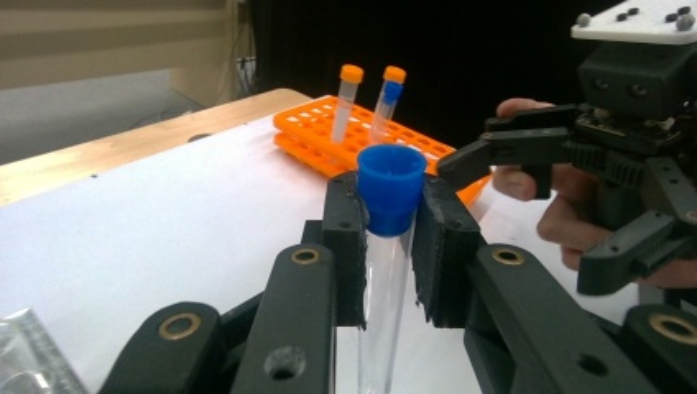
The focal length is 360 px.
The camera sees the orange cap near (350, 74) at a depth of 34.8 cm.
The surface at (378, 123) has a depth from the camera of 39.2 cm.
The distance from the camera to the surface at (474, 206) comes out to 42.9 cm.
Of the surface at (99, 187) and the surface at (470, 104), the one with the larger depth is the surface at (470, 104).
